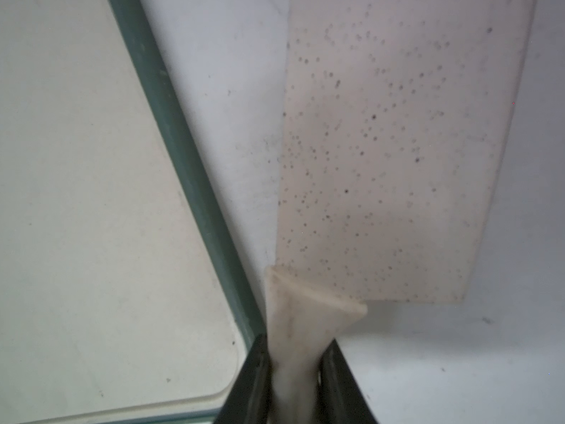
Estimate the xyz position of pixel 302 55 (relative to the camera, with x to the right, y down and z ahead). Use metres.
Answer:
(0.006, -0.046, 0.075)

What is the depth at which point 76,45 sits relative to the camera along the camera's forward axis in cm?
10.7

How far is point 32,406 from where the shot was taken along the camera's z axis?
6.48 inches

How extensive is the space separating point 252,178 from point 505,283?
0.101 meters

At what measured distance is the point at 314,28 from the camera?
0.239ft

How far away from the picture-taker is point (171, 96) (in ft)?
0.333

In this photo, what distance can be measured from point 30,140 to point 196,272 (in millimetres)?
105

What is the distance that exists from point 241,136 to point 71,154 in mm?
88

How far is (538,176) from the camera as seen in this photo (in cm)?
7.6

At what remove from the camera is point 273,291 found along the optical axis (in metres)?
0.076

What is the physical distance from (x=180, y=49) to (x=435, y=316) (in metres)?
0.142

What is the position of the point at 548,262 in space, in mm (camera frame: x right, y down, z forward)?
(91, 16, 80)

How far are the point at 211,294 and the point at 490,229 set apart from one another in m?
0.117

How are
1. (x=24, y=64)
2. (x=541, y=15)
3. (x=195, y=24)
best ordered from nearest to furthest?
(x=541, y=15)
(x=195, y=24)
(x=24, y=64)

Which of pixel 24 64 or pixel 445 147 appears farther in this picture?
pixel 24 64

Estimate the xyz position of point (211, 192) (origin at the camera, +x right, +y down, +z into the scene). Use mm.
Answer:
(-31, -8, 106)

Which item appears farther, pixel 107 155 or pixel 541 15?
pixel 107 155

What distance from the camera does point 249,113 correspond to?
96 mm

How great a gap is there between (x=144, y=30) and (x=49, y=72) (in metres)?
0.055

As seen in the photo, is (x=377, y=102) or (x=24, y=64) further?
(x=24, y=64)

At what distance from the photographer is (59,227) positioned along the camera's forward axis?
0.423 feet

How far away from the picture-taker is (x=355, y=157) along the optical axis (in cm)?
7.8

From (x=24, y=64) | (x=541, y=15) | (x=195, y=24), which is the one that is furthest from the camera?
(x=24, y=64)
